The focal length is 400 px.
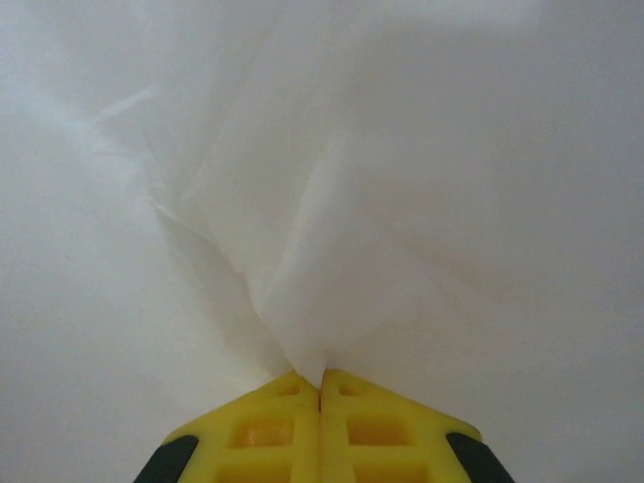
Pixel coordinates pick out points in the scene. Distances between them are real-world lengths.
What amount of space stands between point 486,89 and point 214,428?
76 mm

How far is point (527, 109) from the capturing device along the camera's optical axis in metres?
0.071

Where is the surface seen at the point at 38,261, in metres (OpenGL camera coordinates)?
(-0.059, -0.004, -0.083)

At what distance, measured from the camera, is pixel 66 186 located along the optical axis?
8.4 centimetres

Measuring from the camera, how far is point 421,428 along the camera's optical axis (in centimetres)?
6.5

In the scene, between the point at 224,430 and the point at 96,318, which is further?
the point at 96,318

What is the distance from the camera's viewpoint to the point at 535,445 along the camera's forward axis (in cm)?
8.7

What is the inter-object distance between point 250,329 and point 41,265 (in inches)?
1.90

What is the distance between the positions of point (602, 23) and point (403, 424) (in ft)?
0.244

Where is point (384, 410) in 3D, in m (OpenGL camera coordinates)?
(0.012, -0.030, -0.071)

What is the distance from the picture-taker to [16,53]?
7.3 centimetres

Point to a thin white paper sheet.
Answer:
[332,201]

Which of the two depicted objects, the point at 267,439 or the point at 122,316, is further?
the point at 122,316

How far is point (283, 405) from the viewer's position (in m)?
0.073

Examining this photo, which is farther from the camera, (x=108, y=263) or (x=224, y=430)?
(x=108, y=263)

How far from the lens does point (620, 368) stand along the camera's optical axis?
83mm

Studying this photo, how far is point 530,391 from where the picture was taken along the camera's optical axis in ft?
0.285

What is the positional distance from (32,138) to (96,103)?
1.4 centimetres
